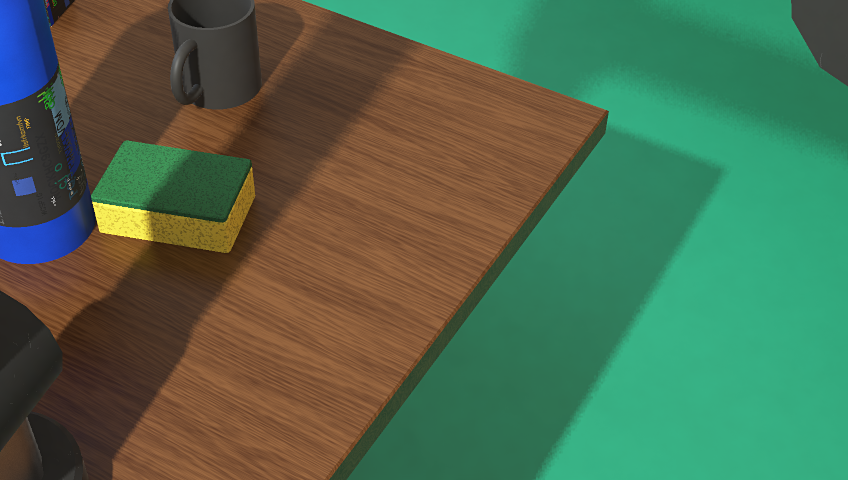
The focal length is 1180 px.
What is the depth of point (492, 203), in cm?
98.0
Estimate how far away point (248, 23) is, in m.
1.020
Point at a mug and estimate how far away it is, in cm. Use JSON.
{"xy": [214, 53], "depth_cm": 101.7}
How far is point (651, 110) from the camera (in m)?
2.047
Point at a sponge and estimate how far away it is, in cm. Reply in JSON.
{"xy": [174, 196], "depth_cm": 91.9}
